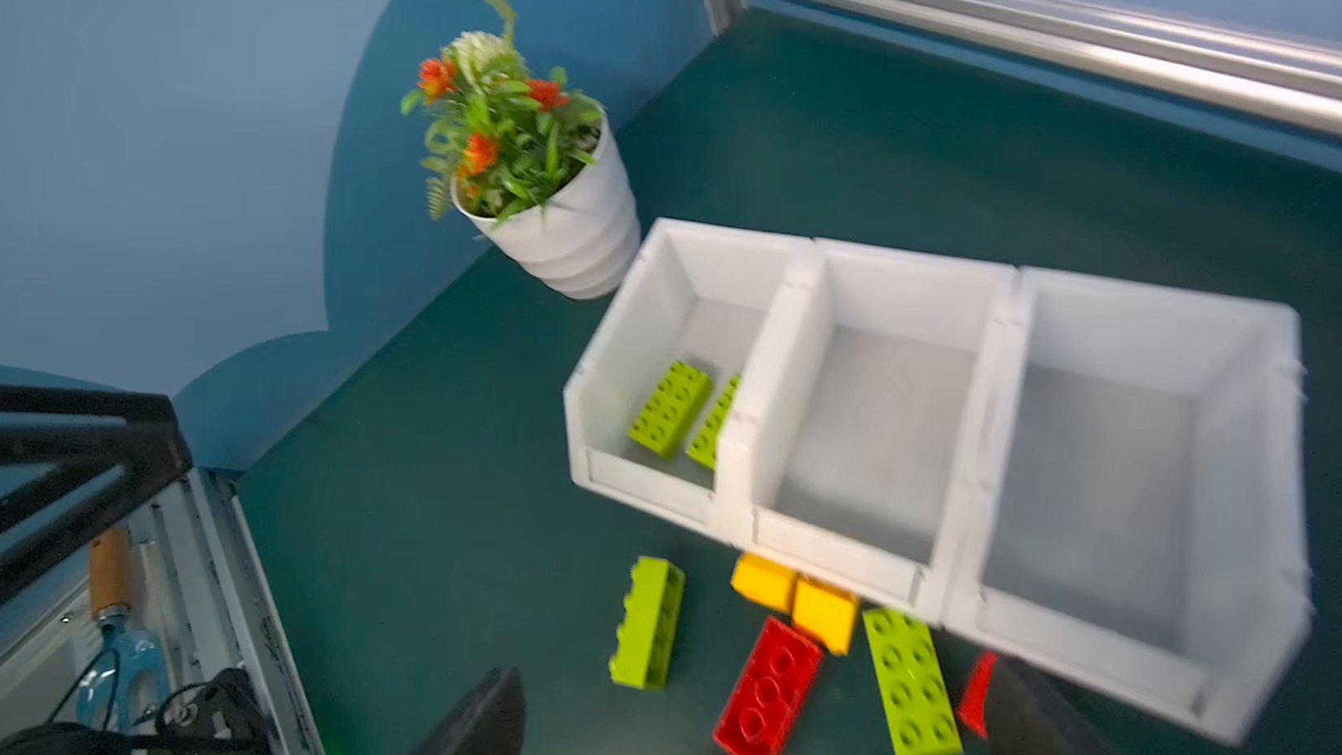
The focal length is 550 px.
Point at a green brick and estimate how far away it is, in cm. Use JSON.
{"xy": [909, 685], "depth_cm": 28.5}
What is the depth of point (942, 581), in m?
0.274
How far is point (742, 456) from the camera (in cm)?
30.5
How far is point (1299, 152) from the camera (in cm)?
38.2
